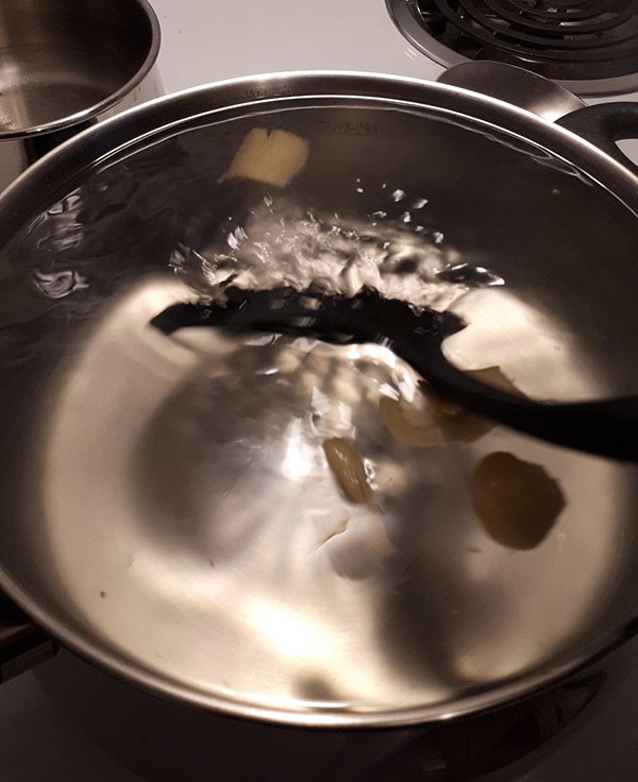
how wide the pale food chunk at (515, 499) is?
Answer:
about 1.4 in
How far back from the lens is the potato piece at (439, 415)?
Answer:
about 18.7 in
what length is the potato piece at (439, 415)
Answer:
about 2.1 in
Based on this photo, what's the distance between the pale food chunk at (515, 499) and the potato piece at (439, 415)?
Answer:
about 1.9 in
